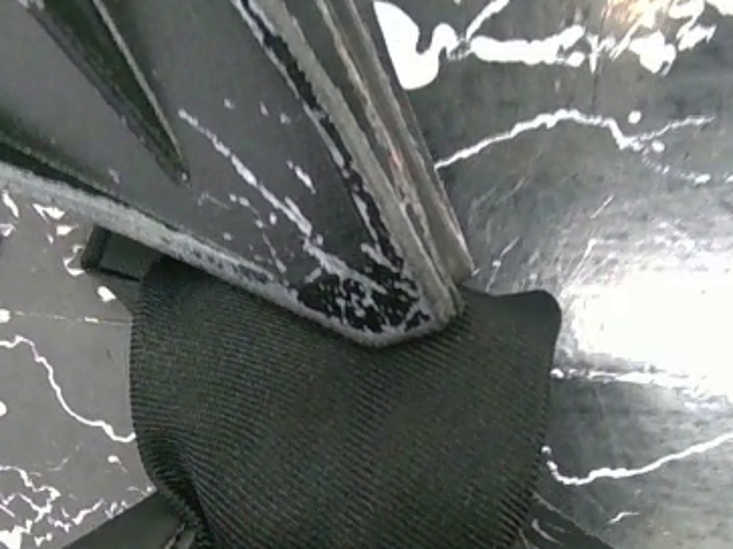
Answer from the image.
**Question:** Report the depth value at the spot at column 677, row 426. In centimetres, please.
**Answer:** 17.4

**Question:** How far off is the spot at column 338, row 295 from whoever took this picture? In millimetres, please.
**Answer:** 100

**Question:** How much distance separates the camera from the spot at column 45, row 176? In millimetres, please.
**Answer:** 98

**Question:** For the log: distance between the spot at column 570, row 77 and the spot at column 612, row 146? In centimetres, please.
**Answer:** 2.0

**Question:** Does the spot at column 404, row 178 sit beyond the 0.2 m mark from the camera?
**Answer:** no

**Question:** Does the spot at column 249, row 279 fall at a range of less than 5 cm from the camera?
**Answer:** no

